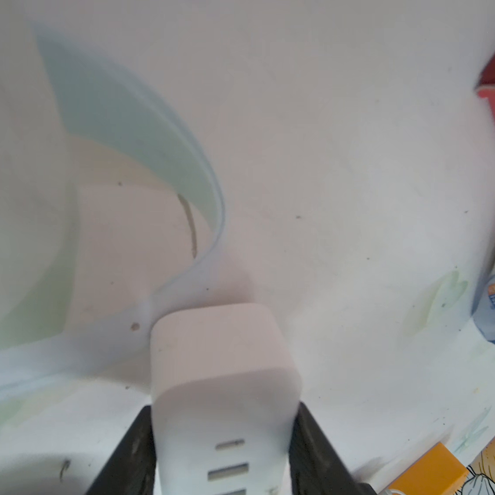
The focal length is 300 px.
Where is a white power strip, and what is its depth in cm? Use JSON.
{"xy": [226, 381], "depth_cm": 7.1}
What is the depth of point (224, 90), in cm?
7.0
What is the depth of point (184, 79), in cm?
6.6
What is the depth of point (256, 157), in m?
0.082
